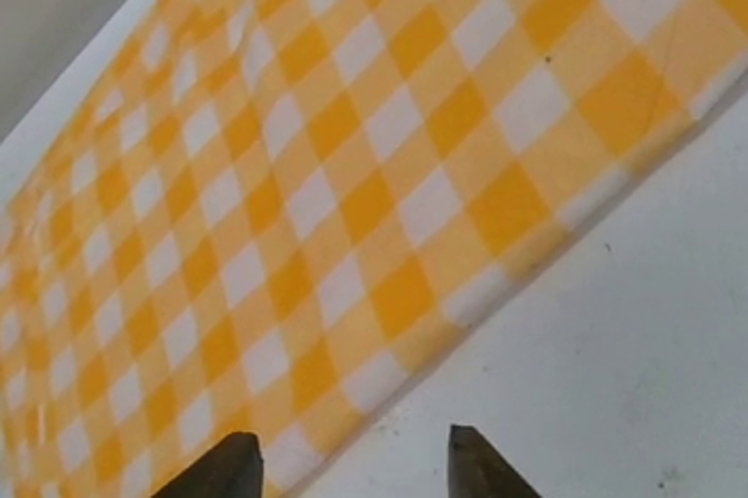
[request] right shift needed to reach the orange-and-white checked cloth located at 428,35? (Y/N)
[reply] Y
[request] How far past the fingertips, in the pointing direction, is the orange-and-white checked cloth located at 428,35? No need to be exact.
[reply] approximately 23 centimetres
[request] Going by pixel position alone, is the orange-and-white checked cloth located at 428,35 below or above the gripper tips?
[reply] above
